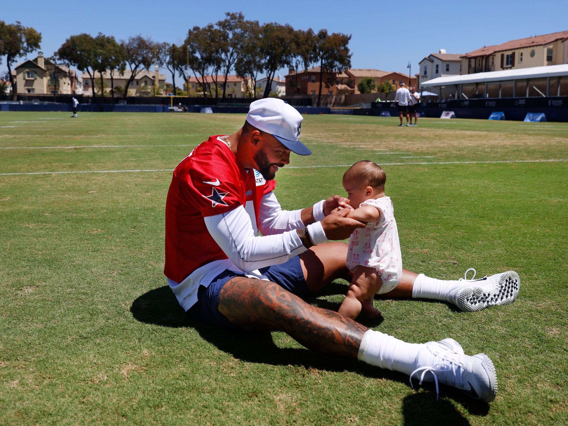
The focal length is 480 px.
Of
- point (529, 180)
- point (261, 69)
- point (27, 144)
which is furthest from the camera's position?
point (261, 69)

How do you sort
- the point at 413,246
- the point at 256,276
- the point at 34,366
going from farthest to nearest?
the point at 413,246 → the point at 256,276 → the point at 34,366

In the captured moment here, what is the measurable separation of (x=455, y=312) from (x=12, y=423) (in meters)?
2.55

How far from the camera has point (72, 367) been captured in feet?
7.87

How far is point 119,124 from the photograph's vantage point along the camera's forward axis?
25.5 metres

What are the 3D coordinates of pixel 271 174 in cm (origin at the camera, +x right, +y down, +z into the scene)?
(-8, -23, 287)

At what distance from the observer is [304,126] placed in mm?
24605

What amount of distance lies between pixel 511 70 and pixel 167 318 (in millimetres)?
60476

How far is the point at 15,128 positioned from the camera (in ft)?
69.0

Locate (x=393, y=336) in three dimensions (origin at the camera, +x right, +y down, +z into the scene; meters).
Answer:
(0.64, 0.72, 2.82)

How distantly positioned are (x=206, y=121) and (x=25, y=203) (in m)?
25.8

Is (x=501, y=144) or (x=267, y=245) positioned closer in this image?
(x=267, y=245)

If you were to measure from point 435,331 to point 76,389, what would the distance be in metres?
1.98

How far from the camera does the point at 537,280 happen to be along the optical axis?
360 centimetres

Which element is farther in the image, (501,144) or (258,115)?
(501,144)

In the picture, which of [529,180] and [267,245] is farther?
[529,180]

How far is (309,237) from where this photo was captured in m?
2.52

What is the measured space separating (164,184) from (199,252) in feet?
16.6

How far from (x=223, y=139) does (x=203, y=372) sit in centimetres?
134

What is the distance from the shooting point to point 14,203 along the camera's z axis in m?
6.11

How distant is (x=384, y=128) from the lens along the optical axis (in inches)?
887

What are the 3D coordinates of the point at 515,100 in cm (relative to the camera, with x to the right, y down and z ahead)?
(1639, -801, 3419)

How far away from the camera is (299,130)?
2805 mm
